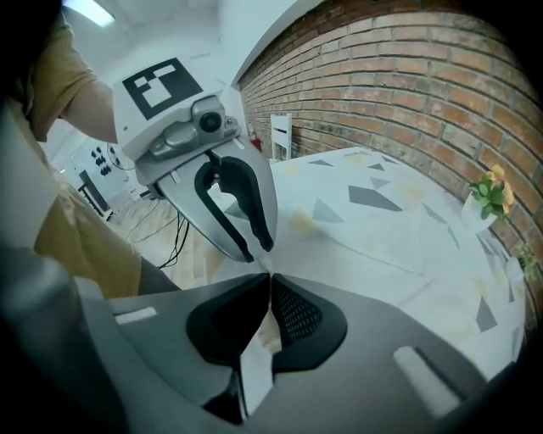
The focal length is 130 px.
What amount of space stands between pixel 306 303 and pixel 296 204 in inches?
7.15

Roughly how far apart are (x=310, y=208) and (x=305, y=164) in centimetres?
18.5

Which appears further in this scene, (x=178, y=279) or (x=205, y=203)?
(x=178, y=279)

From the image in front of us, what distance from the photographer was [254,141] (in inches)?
66.26

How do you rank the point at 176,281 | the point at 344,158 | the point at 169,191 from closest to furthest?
1. the point at 169,191
2. the point at 344,158
3. the point at 176,281

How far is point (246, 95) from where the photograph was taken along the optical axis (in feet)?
4.88

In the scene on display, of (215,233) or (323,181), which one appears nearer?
(215,233)

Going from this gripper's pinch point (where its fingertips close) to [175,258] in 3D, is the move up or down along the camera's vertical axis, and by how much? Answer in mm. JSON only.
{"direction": "down", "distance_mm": 381}

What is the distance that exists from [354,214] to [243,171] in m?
0.18

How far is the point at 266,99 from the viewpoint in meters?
1.02

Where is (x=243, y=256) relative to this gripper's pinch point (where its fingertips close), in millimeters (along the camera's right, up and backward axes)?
(-21, 10, -7)

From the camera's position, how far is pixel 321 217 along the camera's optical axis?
0.19 meters

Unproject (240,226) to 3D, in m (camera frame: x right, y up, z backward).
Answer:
(-0.050, -0.025, -0.193)

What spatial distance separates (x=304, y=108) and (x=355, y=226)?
823mm

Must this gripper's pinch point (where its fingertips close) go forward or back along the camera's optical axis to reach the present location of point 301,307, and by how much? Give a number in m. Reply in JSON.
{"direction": "back", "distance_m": 0.056}

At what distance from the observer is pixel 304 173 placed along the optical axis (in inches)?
11.85

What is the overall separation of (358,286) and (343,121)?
64.8 cm

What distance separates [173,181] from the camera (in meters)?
0.10

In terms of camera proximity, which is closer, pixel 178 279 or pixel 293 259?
pixel 293 259

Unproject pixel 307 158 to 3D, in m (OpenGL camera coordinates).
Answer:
(0.109, 0.164, -0.373)

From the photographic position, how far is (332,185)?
25.3 cm

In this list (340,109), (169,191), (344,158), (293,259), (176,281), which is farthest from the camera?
(176,281)

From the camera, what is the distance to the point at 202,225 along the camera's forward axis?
0.11m

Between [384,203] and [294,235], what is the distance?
18.8 cm

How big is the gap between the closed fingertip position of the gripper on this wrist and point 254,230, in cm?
4.1

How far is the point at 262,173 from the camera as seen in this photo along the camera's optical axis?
12.7 centimetres

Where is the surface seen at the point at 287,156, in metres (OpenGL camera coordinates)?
(0.109, 0.408, -0.910)
